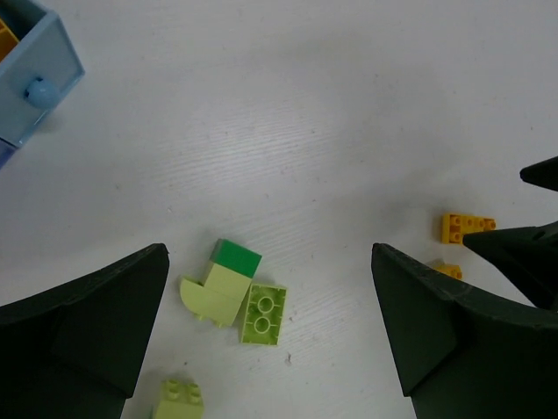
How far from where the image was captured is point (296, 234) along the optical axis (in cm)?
30.7

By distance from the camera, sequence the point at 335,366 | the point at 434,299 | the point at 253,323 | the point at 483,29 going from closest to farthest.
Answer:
the point at 434,299
the point at 253,323
the point at 335,366
the point at 483,29

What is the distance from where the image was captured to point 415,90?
14.15 inches

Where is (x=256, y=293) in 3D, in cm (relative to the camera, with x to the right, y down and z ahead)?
(-1.8, 6.8, 27.6)

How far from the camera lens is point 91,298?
0.306ft

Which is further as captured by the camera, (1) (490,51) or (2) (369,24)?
(1) (490,51)

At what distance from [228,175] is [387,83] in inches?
7.51

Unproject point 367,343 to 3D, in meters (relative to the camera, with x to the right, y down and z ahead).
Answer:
(0.084, 0.127, 0.324)

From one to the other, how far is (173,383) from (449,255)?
29.4cm

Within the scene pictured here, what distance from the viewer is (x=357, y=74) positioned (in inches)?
13.29

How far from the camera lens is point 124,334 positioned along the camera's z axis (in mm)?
111

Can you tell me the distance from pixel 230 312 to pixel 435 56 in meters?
0.339

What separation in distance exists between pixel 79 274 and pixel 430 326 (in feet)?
0.808

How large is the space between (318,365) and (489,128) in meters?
0.323

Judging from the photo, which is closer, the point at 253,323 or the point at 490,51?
the point at 253,323

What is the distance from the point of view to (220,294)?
25.2 centimetres

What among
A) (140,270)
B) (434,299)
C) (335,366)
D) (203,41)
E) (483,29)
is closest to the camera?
(434,299)

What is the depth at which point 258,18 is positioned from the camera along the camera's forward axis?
0.308m

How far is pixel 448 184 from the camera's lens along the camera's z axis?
0.366 m

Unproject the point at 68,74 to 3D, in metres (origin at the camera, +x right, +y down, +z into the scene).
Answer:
(-0.149, -0.095, 0.242)

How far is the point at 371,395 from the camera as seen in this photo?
1.055ft

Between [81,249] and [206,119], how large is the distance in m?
0.140

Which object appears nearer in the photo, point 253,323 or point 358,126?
point 253,323
